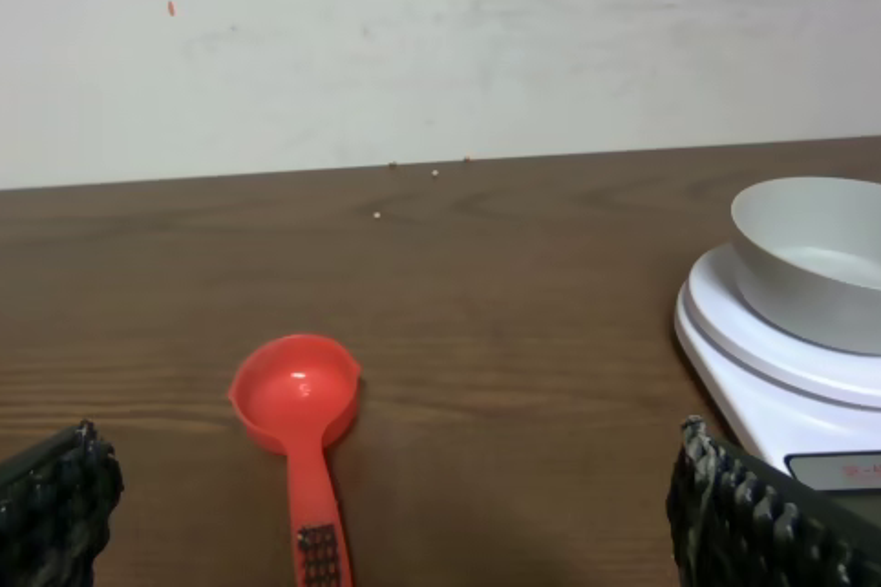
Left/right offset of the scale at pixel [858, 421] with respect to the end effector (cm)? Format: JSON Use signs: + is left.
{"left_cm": -21}
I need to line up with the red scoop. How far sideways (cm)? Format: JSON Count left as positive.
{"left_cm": 6}
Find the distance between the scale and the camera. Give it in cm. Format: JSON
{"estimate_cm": 27}
